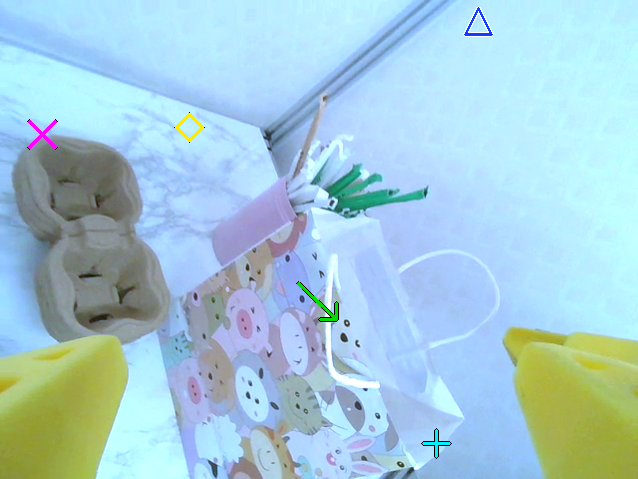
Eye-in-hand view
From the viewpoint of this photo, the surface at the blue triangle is 65.9 cm away.
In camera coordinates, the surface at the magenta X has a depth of 45.9 cm.
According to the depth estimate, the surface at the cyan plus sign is 31.4 cm from the camera.
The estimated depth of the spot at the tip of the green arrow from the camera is 29.6 cm.
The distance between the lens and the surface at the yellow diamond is 67.0 cm.
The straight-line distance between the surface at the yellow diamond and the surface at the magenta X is 24.6 cm.
